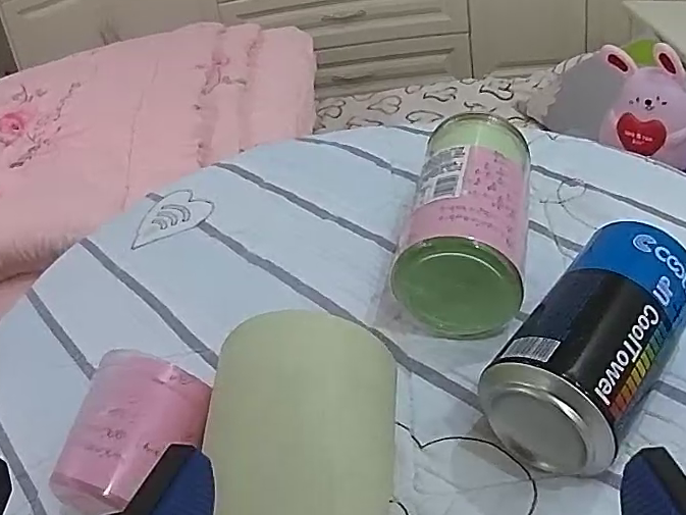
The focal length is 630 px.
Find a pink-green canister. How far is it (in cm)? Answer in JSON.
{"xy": [456, 271], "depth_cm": 30.3}
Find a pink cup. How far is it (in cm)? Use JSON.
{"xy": [145, 405], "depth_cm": 24.3}
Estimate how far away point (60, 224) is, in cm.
79.6
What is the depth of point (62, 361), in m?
0.34
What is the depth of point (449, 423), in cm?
29.0
